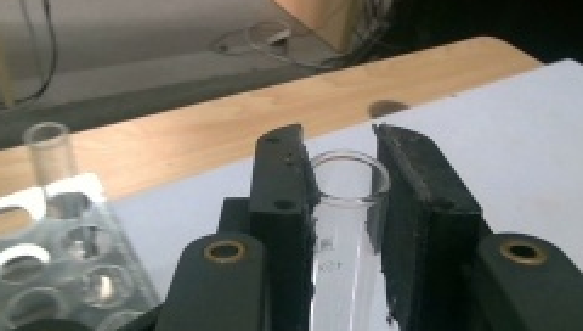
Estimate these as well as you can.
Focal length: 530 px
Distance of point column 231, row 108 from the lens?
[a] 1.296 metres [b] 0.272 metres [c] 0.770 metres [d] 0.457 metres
d
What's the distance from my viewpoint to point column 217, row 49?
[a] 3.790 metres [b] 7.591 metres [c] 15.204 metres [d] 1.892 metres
d
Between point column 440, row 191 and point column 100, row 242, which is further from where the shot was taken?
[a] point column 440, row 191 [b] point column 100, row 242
b
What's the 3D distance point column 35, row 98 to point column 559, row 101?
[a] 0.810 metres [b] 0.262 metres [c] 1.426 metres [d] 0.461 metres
c
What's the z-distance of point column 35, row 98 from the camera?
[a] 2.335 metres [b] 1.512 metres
b
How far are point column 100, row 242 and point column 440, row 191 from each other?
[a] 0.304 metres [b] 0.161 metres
b
